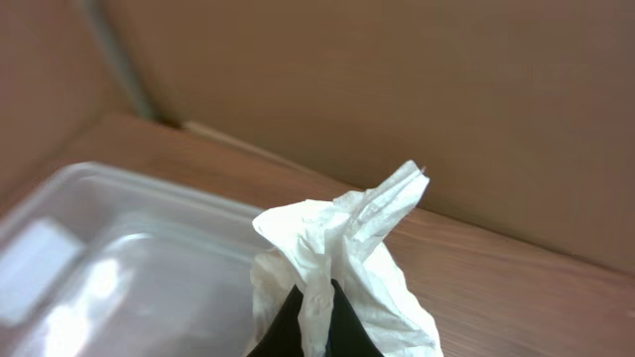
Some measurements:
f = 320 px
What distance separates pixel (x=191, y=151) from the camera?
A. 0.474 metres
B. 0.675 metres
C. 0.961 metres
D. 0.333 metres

A

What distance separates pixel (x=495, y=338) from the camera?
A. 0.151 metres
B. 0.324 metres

B

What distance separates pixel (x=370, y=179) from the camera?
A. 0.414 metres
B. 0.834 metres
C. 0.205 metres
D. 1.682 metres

A

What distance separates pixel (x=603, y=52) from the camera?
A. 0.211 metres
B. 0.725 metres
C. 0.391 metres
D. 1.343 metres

A

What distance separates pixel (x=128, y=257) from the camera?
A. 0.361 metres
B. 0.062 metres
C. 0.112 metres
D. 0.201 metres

A

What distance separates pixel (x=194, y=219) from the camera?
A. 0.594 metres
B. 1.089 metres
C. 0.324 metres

C

